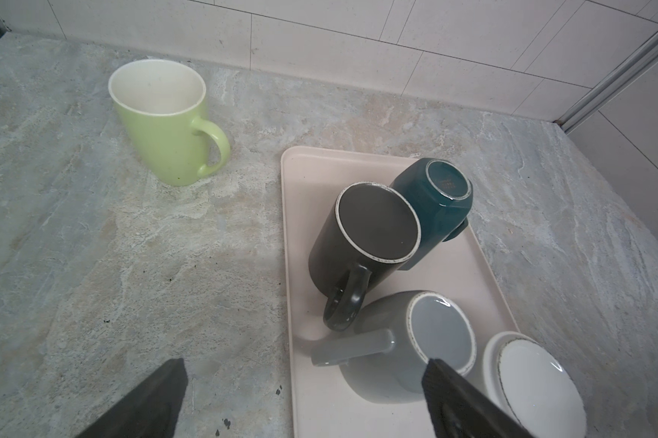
Q: If your gaze crosses the photo side to side and lands on the dark mug @ column 368, row 241 earlier than the light green mug @ column 156, row 90, which edge is it heading toward, right or left?
A: left
Q: If the light green mug @ column 156, row 90 were shoved to the right across the picture, would it head toward the middle or the edge?
A: the middle
Q: A scan reads the image's pixels row by row starting from the top. Which does it reach first, the handle @ column 332, row 352 or the dark mug @ column 368, row 241?
A: the dark mug
